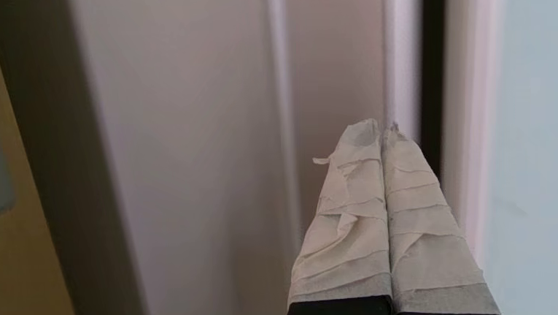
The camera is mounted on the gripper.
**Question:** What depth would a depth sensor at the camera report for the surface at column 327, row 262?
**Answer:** 9.2 centimetres

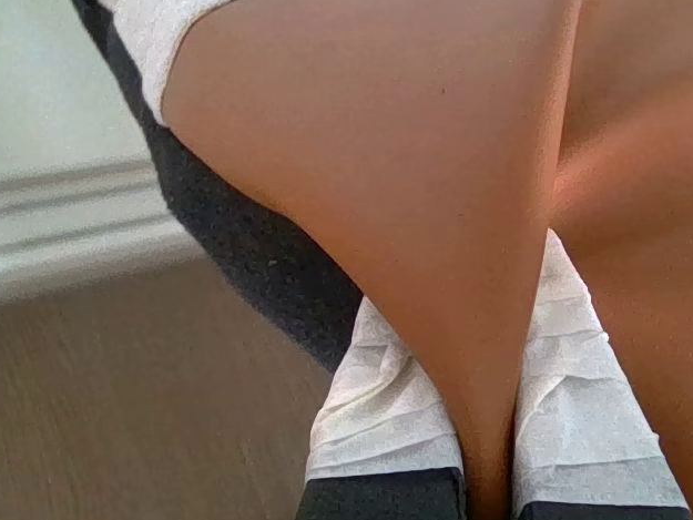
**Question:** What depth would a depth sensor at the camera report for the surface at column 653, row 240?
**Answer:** 14.8 centimetres

